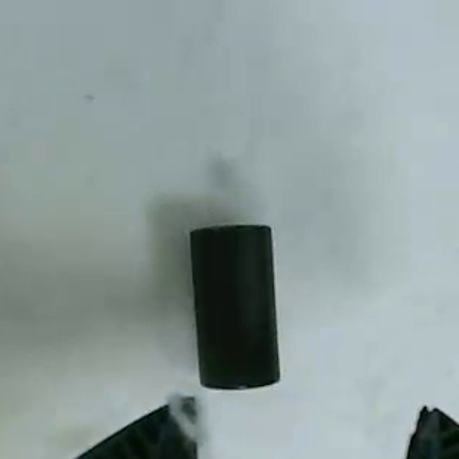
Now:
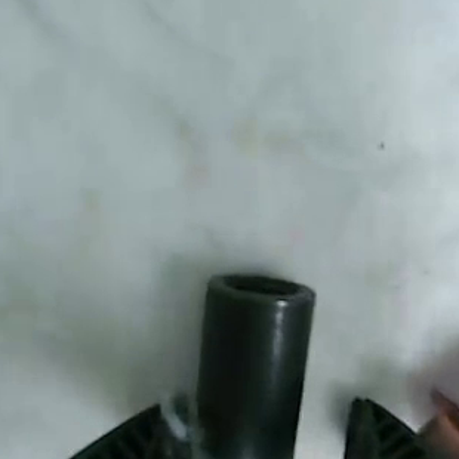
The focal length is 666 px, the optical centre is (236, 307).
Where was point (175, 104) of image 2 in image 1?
out of view
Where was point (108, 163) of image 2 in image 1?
out of view
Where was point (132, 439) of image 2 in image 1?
on the gripper
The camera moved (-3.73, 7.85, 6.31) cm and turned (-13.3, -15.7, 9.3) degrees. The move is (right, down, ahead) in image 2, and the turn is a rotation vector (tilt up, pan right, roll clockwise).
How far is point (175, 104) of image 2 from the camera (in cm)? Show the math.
Same point in image 1: out of view, so can't triangulate
Depth by eye ~ 10.4 cm
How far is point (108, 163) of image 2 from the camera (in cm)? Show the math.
Same point in image 1: out of view, so can't triangulate
Depth by eye ~ 10.6 cm
